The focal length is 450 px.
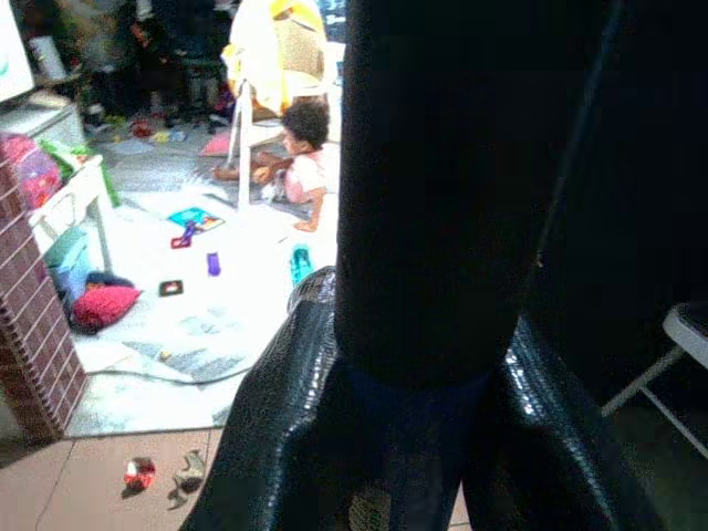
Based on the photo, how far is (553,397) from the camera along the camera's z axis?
0.058m

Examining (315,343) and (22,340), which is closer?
(315,343)

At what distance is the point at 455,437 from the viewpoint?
64 millimetres

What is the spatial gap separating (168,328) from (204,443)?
42.0 centimetres

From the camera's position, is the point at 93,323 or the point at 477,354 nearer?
the point at 477,354

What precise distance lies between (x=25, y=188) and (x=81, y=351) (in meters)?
0.456

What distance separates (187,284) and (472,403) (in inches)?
59.06

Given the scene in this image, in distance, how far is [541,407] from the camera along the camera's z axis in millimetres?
57

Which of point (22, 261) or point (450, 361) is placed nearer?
point (450, 361)

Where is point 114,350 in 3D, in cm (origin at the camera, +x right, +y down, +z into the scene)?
(-63.8, 24.7, 120.1)

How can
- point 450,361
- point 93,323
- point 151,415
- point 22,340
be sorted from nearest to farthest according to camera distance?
point 450,361 < point 22,340 < point 151,415 < point 93,323

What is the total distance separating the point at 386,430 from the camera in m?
0.063

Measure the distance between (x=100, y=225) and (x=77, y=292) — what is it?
20.3 centimetres

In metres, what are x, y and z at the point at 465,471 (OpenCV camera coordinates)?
(0.018, 0.034, 0.070)

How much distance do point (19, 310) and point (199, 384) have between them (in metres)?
0.423

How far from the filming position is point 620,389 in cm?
105.0

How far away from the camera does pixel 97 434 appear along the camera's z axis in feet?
3.225

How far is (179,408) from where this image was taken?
104.7 cm

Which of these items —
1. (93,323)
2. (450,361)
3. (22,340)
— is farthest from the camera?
(93,323)

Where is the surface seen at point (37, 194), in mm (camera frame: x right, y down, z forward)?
(-699, -141, 996)

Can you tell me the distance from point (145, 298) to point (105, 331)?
163 mm

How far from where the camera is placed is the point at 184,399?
1.069m

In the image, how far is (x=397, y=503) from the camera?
0.227 feet
